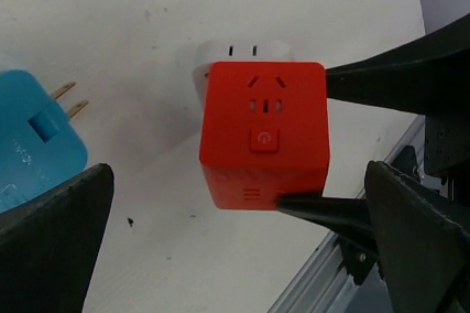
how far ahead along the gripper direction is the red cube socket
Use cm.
3.0 centimeters
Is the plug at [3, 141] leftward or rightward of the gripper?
Left
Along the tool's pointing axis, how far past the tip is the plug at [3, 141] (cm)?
3.5 centimeters
